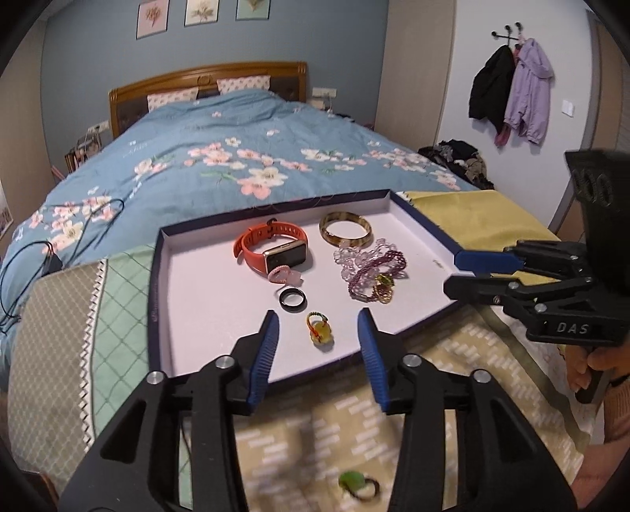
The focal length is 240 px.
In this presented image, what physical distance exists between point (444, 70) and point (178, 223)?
86.71 inches

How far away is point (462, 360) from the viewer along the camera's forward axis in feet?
0.538

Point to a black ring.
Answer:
[292,299]

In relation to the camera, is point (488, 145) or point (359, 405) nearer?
point (359, 405)

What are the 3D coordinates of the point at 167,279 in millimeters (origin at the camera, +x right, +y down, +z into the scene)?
(-147, 25, 204)

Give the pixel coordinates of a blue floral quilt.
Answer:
(236, 158)

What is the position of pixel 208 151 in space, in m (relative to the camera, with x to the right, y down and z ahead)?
(-0.321, -0.300, 0.620)

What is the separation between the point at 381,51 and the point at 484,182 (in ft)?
5.908

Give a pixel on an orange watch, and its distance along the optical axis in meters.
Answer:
(272,250), 0.210 meters

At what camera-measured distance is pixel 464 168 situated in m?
1.345

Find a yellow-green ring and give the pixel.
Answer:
(320, 329)

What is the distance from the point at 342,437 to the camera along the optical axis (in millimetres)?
121

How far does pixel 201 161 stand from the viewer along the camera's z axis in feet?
1.788

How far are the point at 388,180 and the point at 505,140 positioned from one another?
1.314m

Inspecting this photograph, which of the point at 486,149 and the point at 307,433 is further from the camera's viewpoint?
the point at 486,149

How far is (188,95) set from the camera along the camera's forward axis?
4.592 feet

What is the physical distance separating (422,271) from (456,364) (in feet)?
0.362

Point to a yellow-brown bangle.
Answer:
(345, 229)

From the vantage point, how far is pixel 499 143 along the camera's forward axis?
46.26 inches

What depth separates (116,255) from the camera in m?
0.216

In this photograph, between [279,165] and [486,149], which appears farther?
[486,149]

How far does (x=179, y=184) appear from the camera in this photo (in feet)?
1.471

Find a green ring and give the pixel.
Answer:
(358, 485)
